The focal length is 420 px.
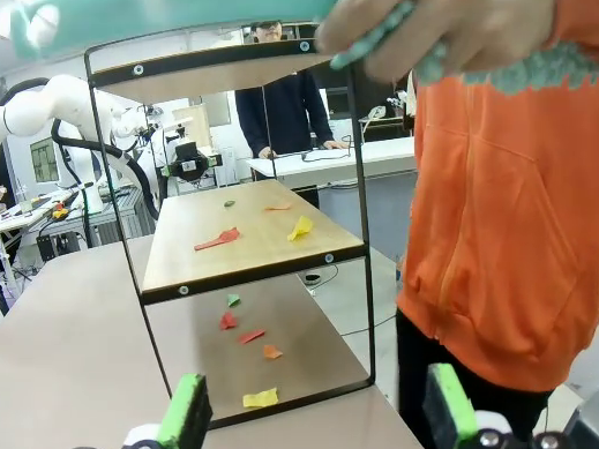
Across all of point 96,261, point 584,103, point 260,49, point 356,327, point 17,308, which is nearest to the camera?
point 260,49

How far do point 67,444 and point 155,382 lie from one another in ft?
0.447

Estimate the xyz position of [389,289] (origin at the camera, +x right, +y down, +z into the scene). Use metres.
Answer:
(0.539, 0.382, 2.424)

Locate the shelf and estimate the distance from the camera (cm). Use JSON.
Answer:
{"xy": [247, 245], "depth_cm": 40.5}

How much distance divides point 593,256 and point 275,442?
382mm

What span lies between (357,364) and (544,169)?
0.301m

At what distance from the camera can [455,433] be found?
96 mm

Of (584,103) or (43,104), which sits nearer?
(584,103)

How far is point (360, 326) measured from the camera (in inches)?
80.37

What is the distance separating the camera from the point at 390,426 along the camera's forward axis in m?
0.350

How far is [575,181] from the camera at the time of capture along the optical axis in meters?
0.363

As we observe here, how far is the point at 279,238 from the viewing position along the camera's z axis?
16.25 inches

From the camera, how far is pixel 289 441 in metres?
0.349

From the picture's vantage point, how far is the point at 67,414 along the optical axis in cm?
40.2

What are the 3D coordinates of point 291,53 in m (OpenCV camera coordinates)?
(-0.006, -0.134, 0.309)

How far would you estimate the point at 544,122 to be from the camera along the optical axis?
37.5 cm

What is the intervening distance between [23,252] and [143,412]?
2490 millimetres

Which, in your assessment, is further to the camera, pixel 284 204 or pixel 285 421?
pixel 284 204
